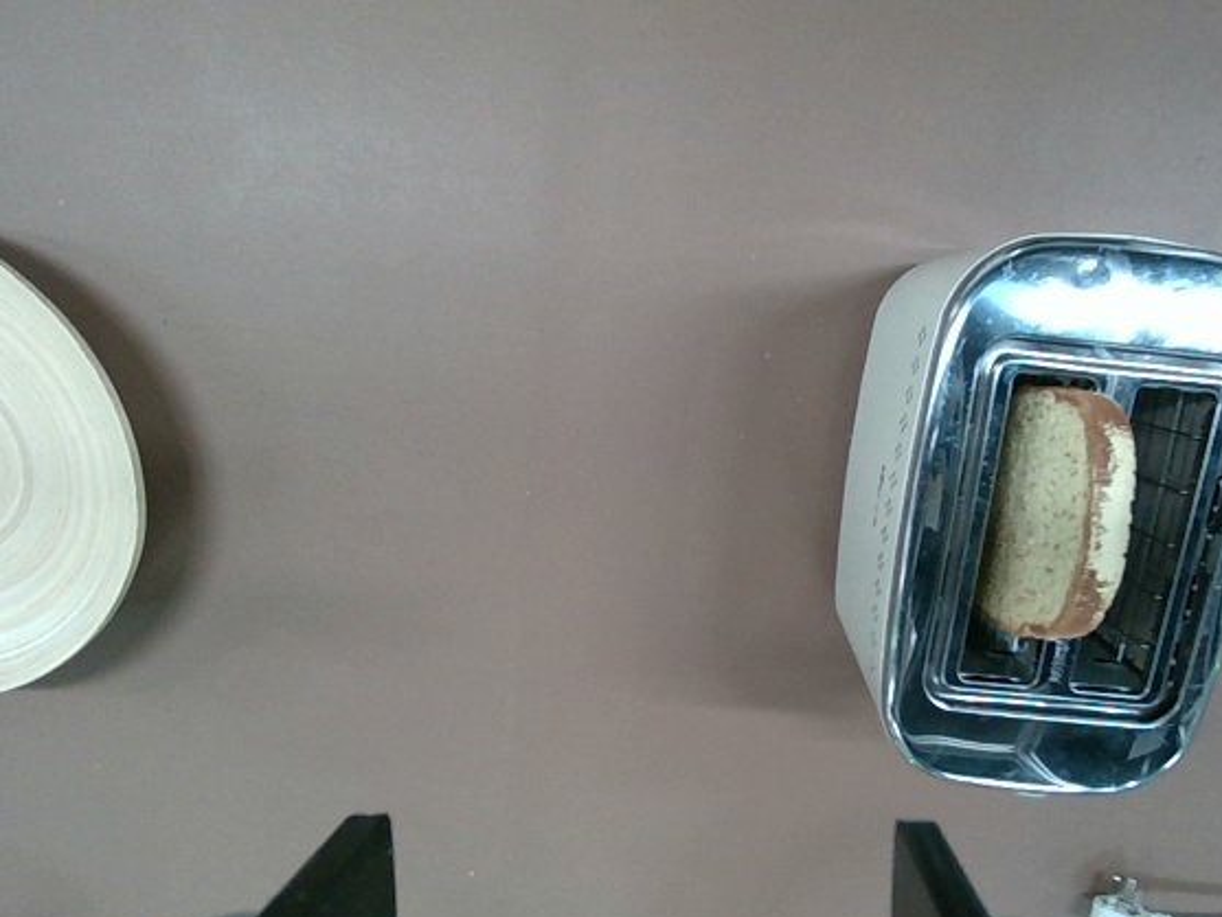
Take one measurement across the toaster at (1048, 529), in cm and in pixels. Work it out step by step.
Actual span ≈ 24.5 cm
Edge pixels: (1000, 787), (1103, 237)
Span in pixels = √((1103 − 1000)² + (787 − 237)²) = 560 px
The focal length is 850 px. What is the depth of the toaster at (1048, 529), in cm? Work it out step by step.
Depth = focal length × actual span ÷ span in pixels = 850 × 24.5 ÷ 560 = 37.2 cm
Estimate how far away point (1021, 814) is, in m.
0.60
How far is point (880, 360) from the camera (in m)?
0.47
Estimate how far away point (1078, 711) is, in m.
0.39
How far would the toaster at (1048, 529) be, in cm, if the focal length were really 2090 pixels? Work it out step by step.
Depth = focal length × actual span ÷ span in pixels = 2090 × 24.5 ÷ 560 = 91.4 cm
